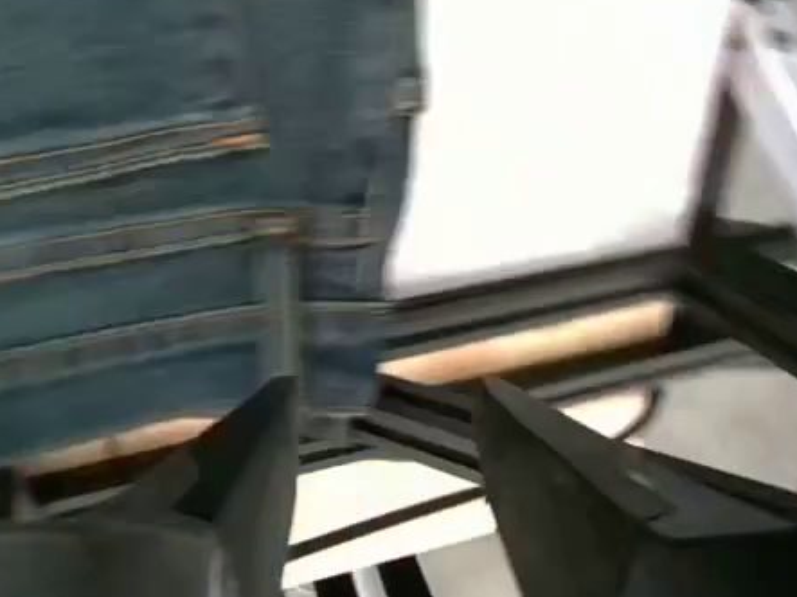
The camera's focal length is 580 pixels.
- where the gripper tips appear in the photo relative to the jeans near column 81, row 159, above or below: below
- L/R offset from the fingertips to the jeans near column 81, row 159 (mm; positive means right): -98
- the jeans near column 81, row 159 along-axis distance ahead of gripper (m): 0.112
